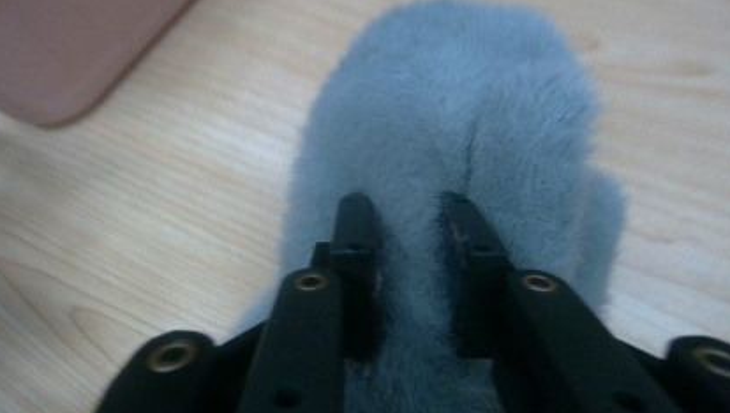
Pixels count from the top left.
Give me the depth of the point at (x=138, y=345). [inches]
6 in.
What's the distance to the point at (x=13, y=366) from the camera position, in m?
0.15 m.
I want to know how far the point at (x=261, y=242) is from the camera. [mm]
162 mm.
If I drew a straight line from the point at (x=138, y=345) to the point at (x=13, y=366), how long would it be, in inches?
2 in.
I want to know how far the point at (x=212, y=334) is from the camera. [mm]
147 mm.
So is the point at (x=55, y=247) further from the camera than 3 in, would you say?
Yes.
